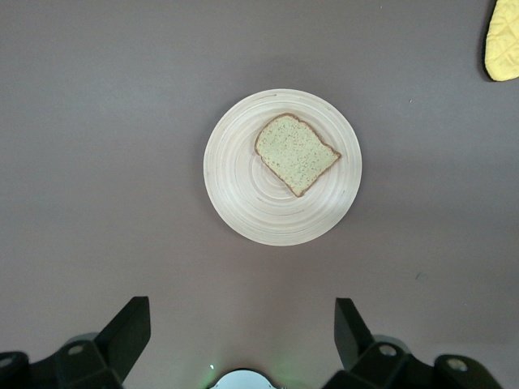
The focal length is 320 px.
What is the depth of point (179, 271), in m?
0.69
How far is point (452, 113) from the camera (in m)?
0.62
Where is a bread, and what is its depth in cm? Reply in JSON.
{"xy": [289, 146], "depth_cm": 59.6}
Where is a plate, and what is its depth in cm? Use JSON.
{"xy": [251, 198], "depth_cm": 63.7}
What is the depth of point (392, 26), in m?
0.58
